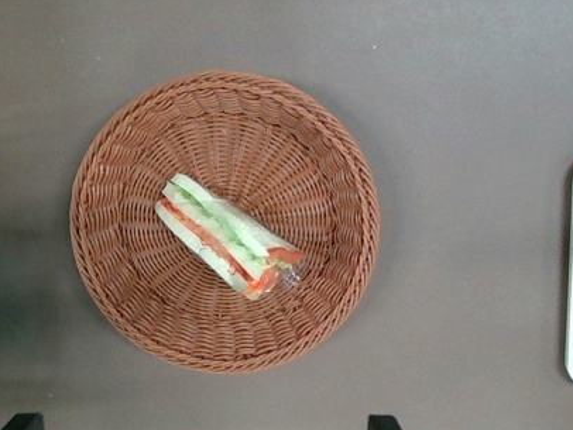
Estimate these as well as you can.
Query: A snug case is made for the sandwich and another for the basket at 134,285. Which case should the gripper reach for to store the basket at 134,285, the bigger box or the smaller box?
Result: the bigger box
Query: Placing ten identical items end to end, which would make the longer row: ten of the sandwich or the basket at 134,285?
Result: the basket
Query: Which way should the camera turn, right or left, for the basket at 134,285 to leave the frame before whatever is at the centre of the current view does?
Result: right
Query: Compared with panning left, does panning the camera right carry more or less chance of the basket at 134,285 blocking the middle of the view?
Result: less
